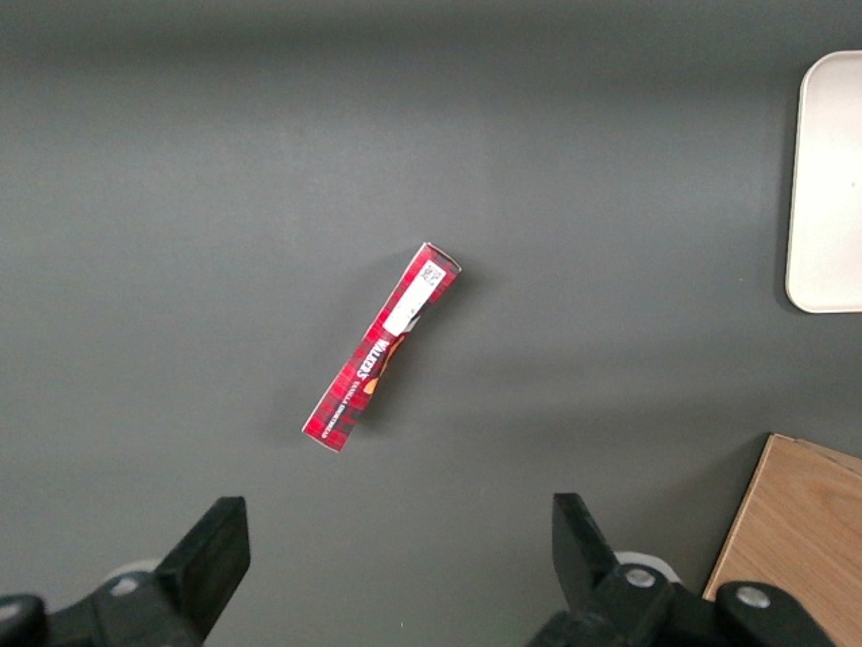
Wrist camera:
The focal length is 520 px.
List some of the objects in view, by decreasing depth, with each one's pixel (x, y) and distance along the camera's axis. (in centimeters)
- white plastic tray: [824, 250]; 55.3 cm
- red plaid box: [430, 272]; 46.8 cm

